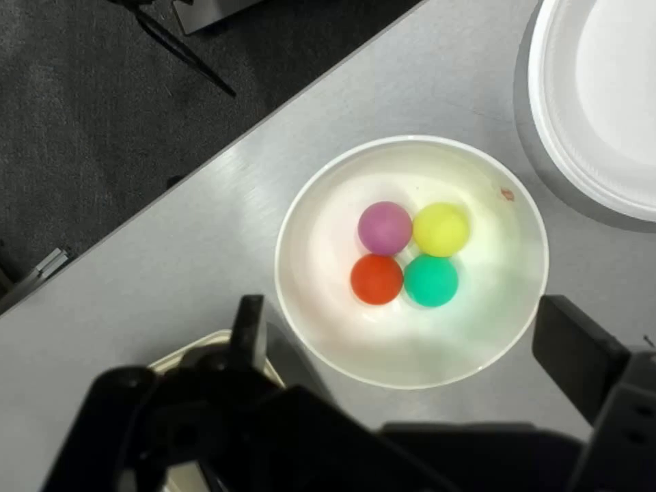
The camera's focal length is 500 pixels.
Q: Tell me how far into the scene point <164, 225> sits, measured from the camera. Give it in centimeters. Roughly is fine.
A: Around 42 cm
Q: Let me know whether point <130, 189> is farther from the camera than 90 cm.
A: Yes
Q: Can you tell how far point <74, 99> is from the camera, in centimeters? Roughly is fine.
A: Around 119 cm
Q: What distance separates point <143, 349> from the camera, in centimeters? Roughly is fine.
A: Around 47 cm
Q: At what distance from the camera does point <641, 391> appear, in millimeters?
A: Around 100 mm
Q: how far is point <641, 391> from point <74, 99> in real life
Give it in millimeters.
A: Around 1337 mm
